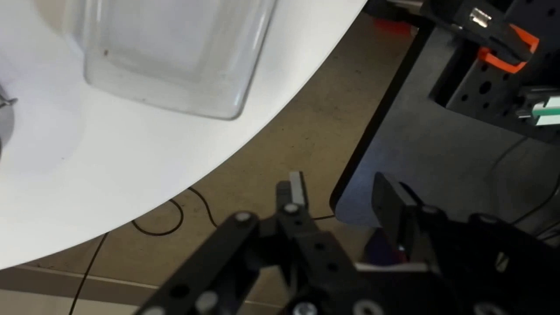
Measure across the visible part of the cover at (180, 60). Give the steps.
Real span ≈ 11.5 cm
Endpoints: (84, 60), (257, 60)
Span in pixels = 257 - 84 = 173 px
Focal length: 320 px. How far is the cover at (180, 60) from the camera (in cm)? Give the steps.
Distance = focal length * real span / span in pixels = 320 * 11.5 / 173 = 21.3 cm
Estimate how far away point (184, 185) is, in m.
0.277
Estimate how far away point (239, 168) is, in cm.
122.0
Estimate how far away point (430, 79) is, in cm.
25.1
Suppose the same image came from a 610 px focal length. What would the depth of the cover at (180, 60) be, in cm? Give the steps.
Distance = focal length * real span / span in pixels = 610 * 11.5 / 173 = 40.5 cm
